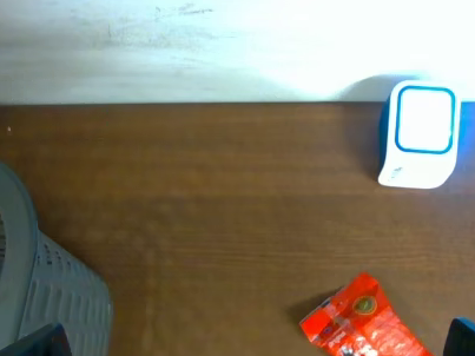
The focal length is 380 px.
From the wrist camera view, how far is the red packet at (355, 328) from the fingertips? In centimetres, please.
39.2 cm
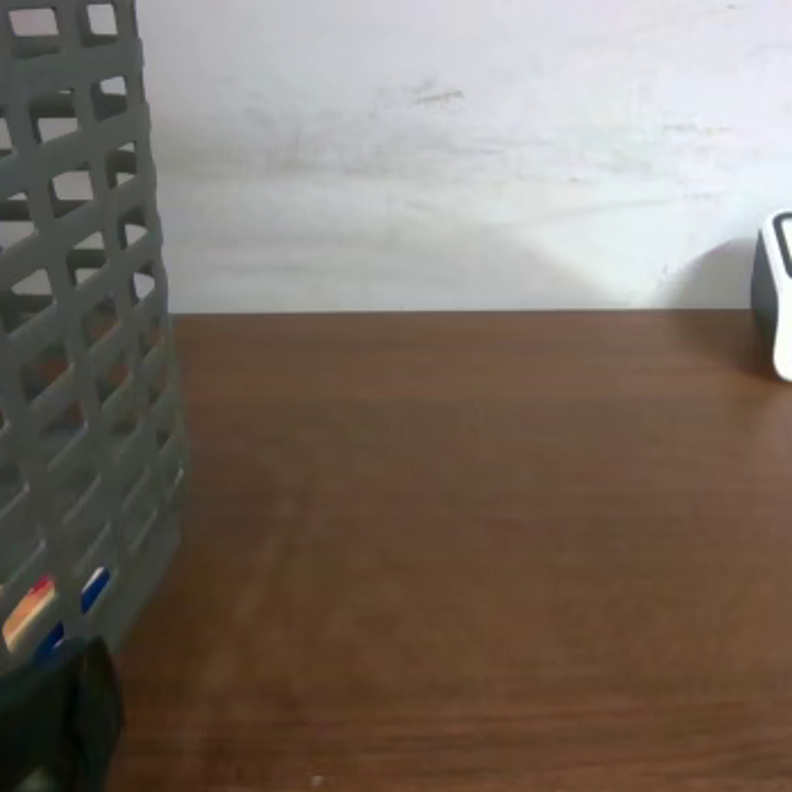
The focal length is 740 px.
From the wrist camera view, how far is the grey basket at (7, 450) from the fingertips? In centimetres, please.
18.7 cm
